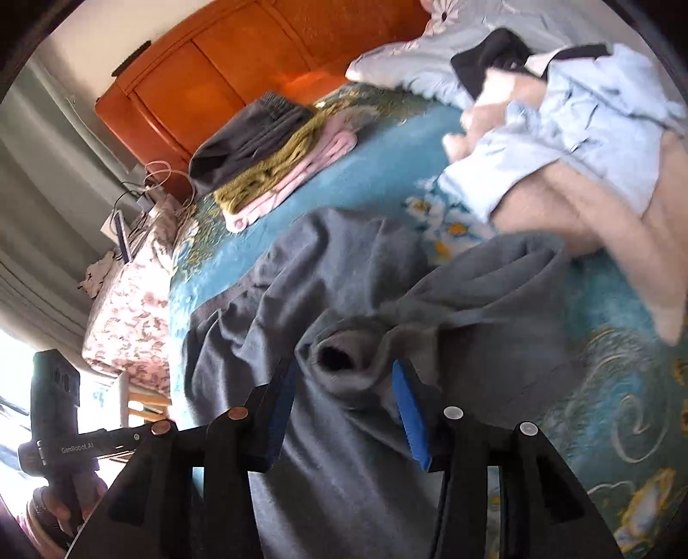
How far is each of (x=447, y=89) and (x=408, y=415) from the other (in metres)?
0.544

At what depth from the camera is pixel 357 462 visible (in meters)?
0.198

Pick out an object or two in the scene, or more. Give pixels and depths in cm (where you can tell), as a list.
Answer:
- grey sweatshirt (344, 464): 20.3 cm
- wooden headboard (241, 72)
- floral pillow (128, 310): 59.6 cm

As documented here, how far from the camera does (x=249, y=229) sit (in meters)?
0.481

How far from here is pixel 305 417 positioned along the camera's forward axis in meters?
0.240

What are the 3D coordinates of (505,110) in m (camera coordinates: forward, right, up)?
(0.235, 0.215, 0.238)

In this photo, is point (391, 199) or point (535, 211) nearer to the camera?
point (535, 211)

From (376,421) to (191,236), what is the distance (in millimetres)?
660

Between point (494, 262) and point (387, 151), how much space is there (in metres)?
0.321

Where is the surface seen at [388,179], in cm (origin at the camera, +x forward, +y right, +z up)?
(38.7, 7.3, 17.8)

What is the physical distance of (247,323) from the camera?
0.327 m

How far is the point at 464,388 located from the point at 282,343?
19.1 cm

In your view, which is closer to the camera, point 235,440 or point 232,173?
point 235,440

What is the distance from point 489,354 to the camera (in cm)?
20.0

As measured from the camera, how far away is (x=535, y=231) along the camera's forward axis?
193mm

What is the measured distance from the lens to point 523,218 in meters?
0.197

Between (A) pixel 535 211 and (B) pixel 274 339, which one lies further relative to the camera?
(B) pixel 274 339

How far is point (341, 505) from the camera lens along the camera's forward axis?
0.599ft
